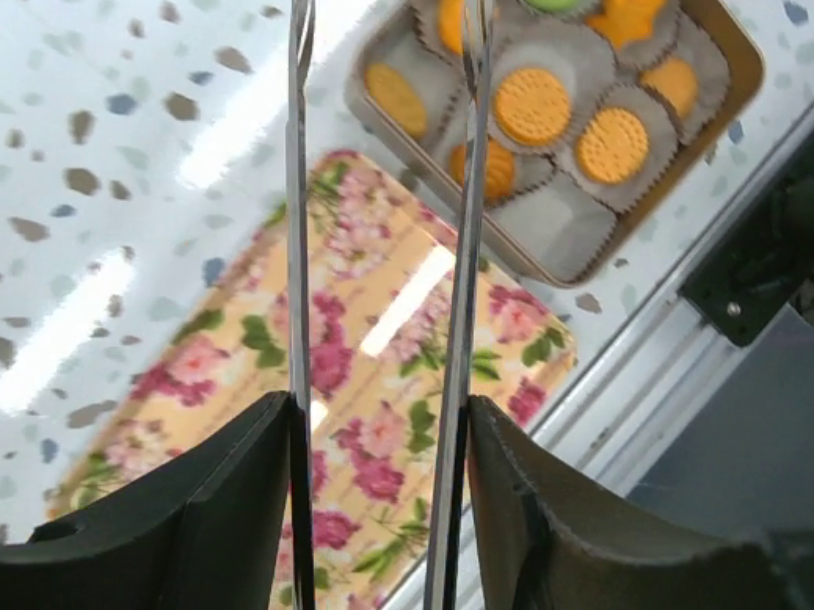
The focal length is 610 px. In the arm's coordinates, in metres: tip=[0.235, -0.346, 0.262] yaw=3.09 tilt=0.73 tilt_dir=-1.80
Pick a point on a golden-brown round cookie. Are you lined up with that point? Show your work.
Golden-brown round cookie: pixel (532, 104)
Where the gripper would land, going straight down: (332, 293)
Offset right in the image ≈ 0.120 m
Offset up in the image ≈ 0.117 m
Image right, in the arm's axes = (cos(yaw), sin(yaw)) = (cos(3.09), sin(3.09)) = (-0.999, 0.052)
Image up, in the arm's axes = (-sin(yaw), cos(yaw)) = (-0.052, -0.999)
Move = offset right × image right + offset up × image up = 0.120 × (-0.999, 0.052) + 0.117 × (-0.052, -0.999) = (-0.126, -0.111) m
New position = tip + move = (0.235, -0.346) + (-0.126, -0.111) = (0.109, -0.457) m
Distance to move = √((-0.126)² + (-0.111)²) = 0.168 m
Lined up (within 0.02 m)? 0.168 ≥ 0.02, so no
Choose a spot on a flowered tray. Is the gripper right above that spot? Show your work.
Flowered tray: pixel (381, 250)
Where the gripper would land, going straight down: (332, 293)
Offset right in the image ≈ 0.031 m
Offset up in the image ≈ 0.028 m
Image right, in the arm's axes = (cos(yaw), sin(yaw)) = (cos(3.09), sin(3.09)) = (-0.999, 0.052)
Image up, in the arm's axes = (-sin(yaw), cos(yaw)) = (-0.052, -0.999)
Move = offset right × image right + offset up × image up = 0.031 × (-0.999, 0.052) + 0.028 × (-0.052, -0.999) = (-0.032, -0.026) m
New position = tip + move = (0.235, -0.346) + (-0.032, -0.026) = (0.203, -0.372) m
Distance to move = √((-0.032)² + (-0.026)²) = 0.041 m
Lined up (within 0.02 m)? 0.041 ≥ 0.02, so no
